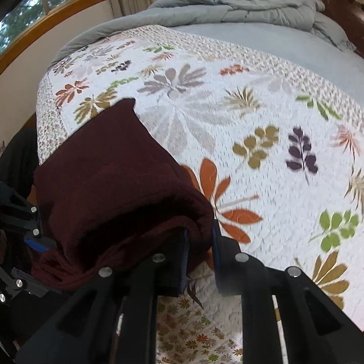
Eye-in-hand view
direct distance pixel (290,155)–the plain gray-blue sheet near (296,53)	572 millimeters
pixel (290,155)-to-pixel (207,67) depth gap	161 millimeters
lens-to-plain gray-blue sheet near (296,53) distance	415 millimeters
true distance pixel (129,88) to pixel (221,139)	301 millimeters
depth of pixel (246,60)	397 millimeters
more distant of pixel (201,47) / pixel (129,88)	pixel (201,47)
